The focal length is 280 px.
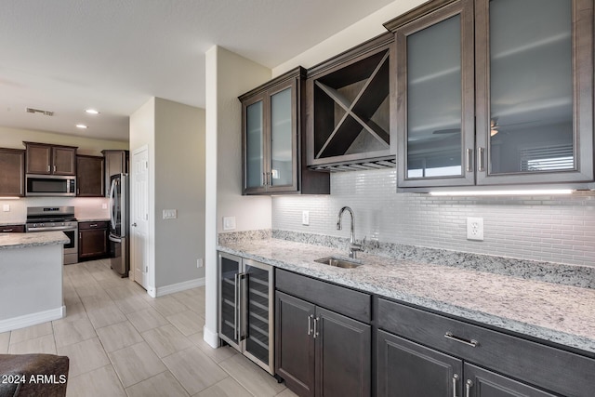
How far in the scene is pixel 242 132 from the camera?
8.76 feet

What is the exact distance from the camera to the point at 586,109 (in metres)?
1.06

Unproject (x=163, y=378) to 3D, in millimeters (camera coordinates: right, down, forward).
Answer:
(-999, 1342, 2086)

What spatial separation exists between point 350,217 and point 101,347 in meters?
2.50

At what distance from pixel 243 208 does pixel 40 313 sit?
2550mm

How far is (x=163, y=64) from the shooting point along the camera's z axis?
9.44 feet

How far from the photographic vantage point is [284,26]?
7.39ft

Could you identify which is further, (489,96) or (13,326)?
(13,326)

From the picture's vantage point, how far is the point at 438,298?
1164 mm

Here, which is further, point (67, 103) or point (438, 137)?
point (67, 103)

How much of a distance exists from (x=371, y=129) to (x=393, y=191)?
18.7 inches

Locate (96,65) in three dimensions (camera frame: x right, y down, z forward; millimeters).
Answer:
(-2064, -1363, 2875)

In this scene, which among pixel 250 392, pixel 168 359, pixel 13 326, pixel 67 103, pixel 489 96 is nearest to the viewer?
pixel 489 96

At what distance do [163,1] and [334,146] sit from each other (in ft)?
5.13

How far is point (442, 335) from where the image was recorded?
1.15 m

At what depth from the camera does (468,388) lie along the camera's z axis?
108cm

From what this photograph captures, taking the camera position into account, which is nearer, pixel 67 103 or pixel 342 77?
pixel 342 77

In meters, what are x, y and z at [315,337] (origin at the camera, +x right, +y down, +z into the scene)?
(0.11, 0.82, 1.65)

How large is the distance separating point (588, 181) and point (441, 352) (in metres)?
0.87

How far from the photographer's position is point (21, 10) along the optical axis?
79.1 inches

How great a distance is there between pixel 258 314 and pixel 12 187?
5.81m

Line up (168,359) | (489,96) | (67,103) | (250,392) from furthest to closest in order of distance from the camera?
1. (67,103)
2. (168,359)
3. (250,392)
4. (489,96)

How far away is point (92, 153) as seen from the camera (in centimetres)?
628
